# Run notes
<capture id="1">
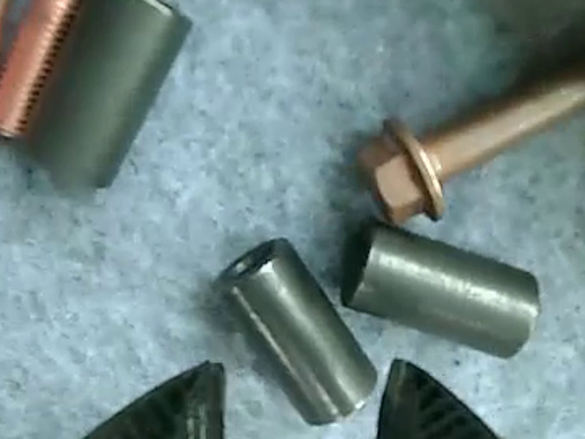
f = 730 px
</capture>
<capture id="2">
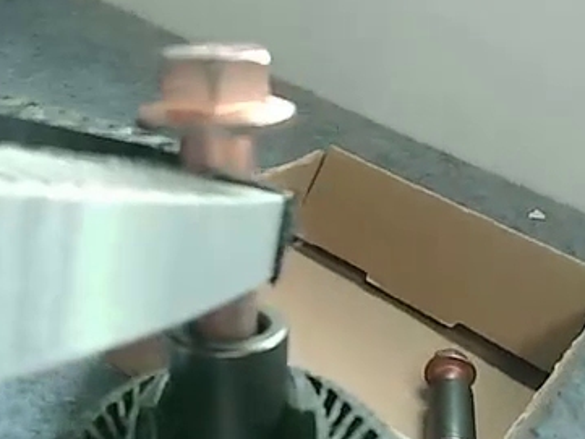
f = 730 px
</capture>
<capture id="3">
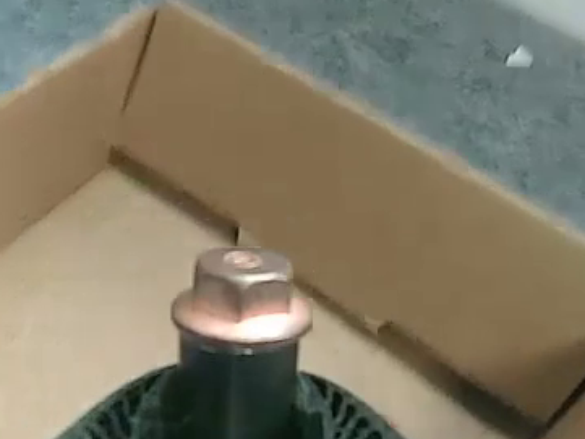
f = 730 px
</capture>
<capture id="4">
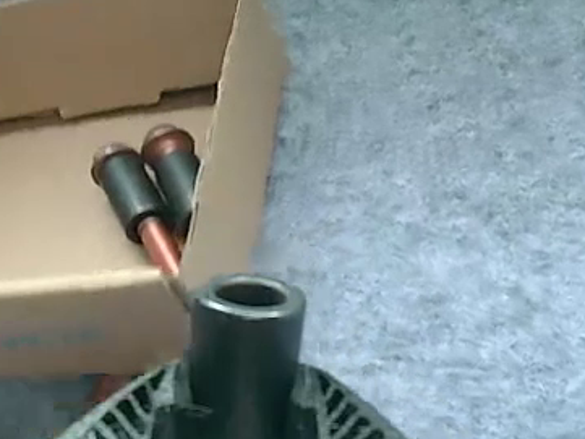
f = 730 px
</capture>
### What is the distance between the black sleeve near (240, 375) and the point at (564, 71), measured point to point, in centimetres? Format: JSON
{"answer_cm": 19.7}

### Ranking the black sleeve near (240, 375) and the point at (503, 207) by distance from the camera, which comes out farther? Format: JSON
{"answer": "point at (503, 207)"}

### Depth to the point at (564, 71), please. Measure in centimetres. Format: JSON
{"answer_cm": 26.0}

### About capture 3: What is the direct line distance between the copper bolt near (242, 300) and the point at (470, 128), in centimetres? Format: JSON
{"answer_cm": 19.0}

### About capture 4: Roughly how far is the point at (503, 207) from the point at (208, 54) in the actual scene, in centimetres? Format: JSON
{"answer_cm": 13.4}

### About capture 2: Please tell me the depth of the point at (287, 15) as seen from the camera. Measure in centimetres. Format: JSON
{"answer_cm": 56.3}

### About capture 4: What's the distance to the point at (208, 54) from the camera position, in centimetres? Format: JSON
{"answer_cm": 29.5}

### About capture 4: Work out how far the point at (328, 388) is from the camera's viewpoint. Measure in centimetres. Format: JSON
{"answer_cm": 11.9}

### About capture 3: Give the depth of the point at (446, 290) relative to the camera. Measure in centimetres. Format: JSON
{"answer_cm": 19.1}

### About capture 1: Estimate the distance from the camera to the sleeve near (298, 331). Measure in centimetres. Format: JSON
{"answer_cm": 13.7}

